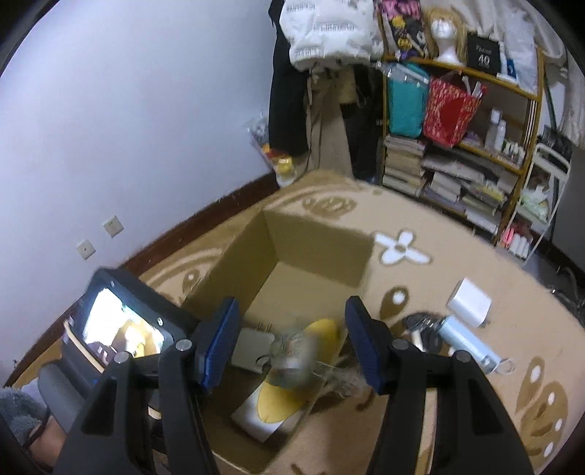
Give the 3D distance separating the surface at (x=187, y=274) and the surface at (x=253, y=182). Measure in cm. approximately 100 cm
distance camera the surface at (x=187, y=274)
Measure in cm. approximately 38 cm
I want to know how far the surface at (x=321, y=280) is from the camera. Measure in cm. approximately 32 cm
Checking: how far is the surface at (x=407, y=412) from my camera right now? Measure in cm. approximately 4 cm
Is the surface at (x=253, y=182) in front of the surface at (x=142, y=234), as seen from the camera? Write 1 for yes and 0 for no. 0
which is deeper the surface at (x=142, y=232) or the surface at (x=207, y=290) the surface at (x=142, y=232)
